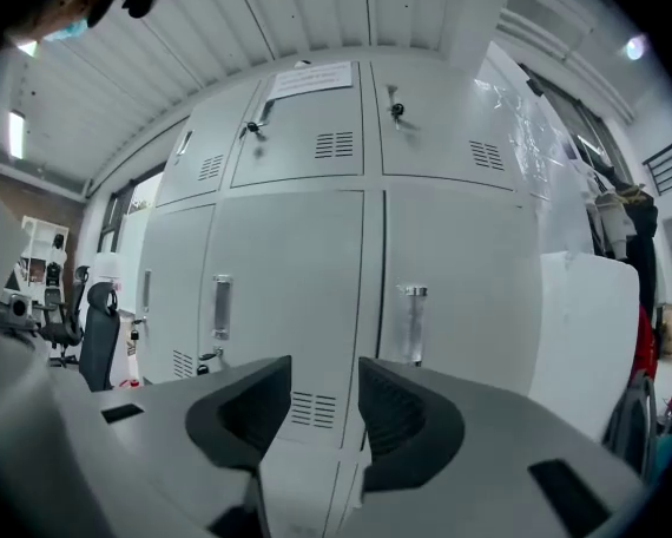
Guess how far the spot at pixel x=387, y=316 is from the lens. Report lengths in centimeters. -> It's 23.8 centimeters away.
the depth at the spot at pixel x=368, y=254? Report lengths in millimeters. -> It's 256 millimeters away.
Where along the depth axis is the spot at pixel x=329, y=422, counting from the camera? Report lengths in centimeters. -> 22.4 centimeters or so.
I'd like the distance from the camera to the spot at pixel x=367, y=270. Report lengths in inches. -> Depth: 10.0 inches.
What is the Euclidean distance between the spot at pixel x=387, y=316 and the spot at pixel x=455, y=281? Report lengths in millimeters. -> It's about 112 millimeters.
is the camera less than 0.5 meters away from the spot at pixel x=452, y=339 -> Yes.
